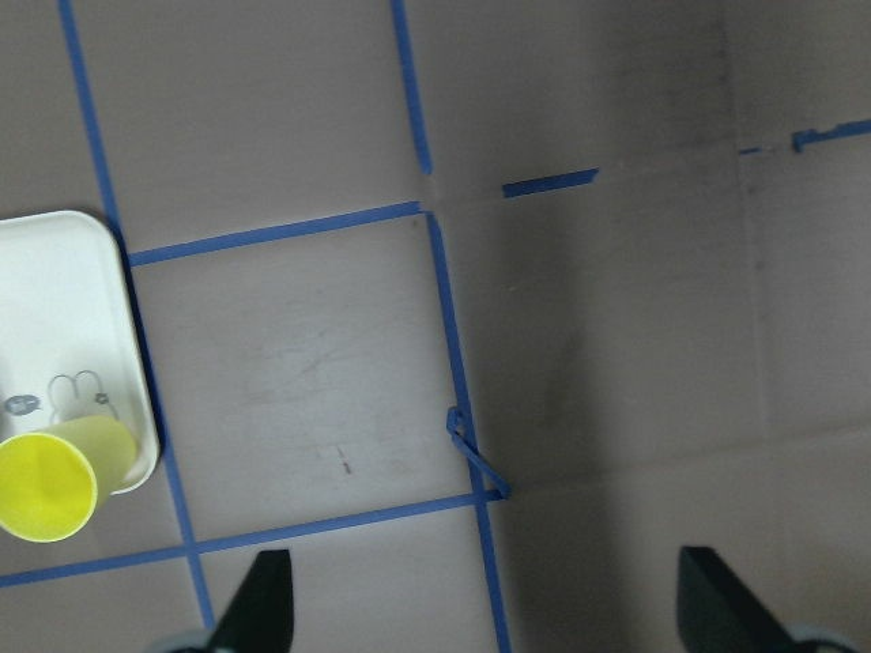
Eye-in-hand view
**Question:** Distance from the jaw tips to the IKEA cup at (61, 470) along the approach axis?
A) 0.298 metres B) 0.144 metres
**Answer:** A

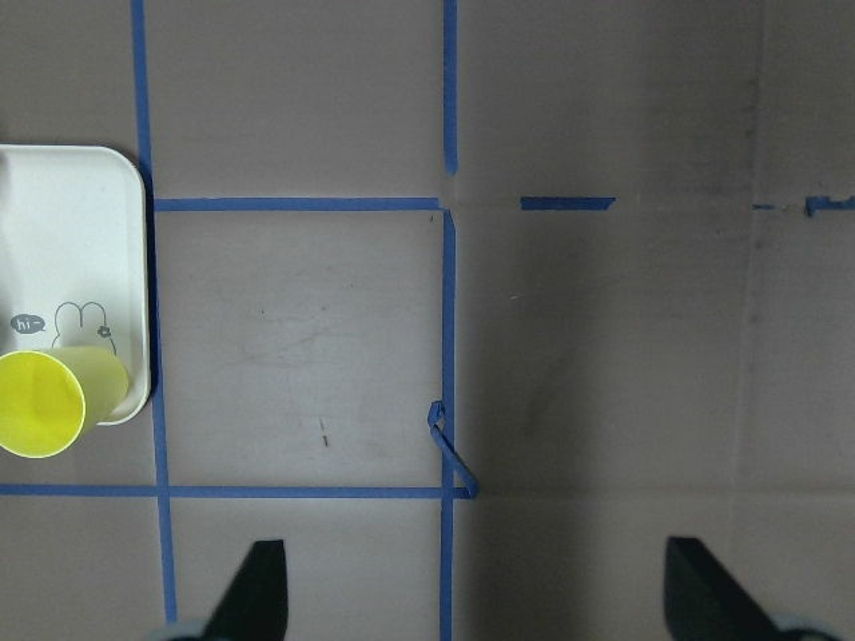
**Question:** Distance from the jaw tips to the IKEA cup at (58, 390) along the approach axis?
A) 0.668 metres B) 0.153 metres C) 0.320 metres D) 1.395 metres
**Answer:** C

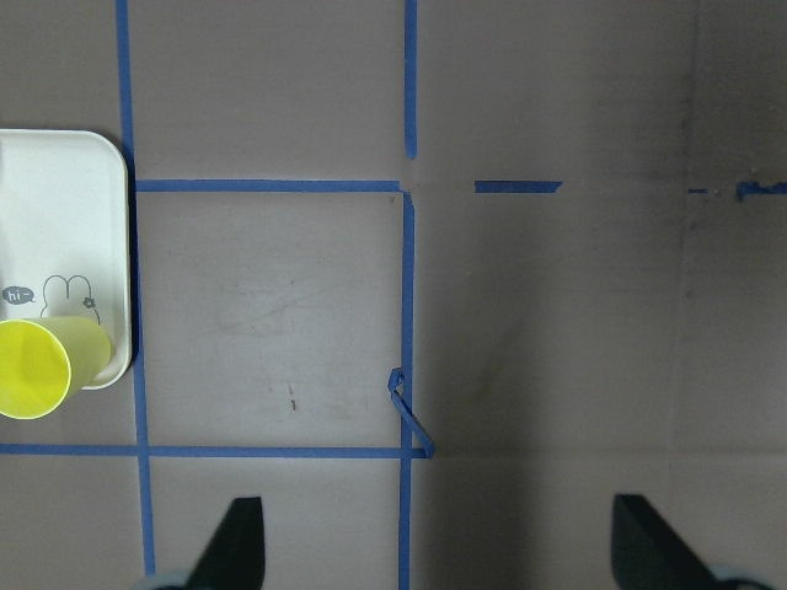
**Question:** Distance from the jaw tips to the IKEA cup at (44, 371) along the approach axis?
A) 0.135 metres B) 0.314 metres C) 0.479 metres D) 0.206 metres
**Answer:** B

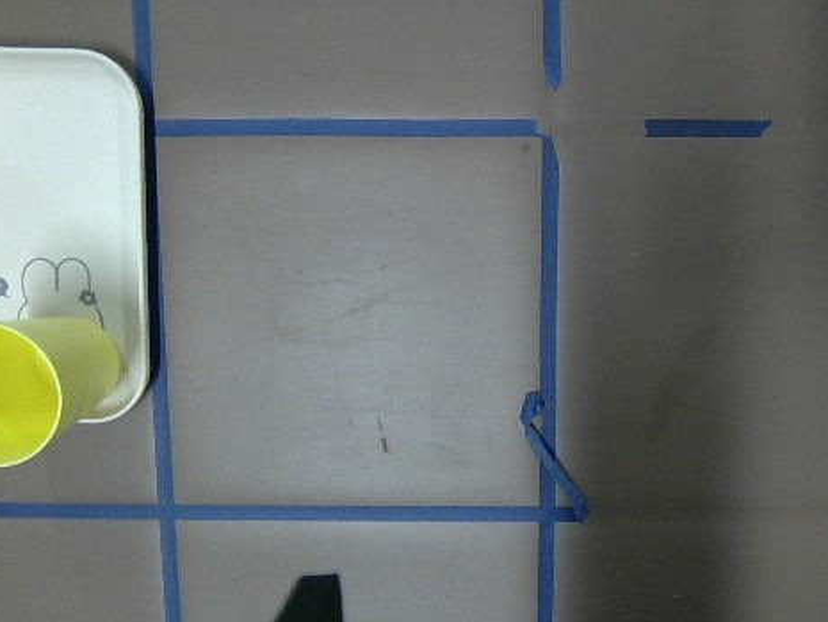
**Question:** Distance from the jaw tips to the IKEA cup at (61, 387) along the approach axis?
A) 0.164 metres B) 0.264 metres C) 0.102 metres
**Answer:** B

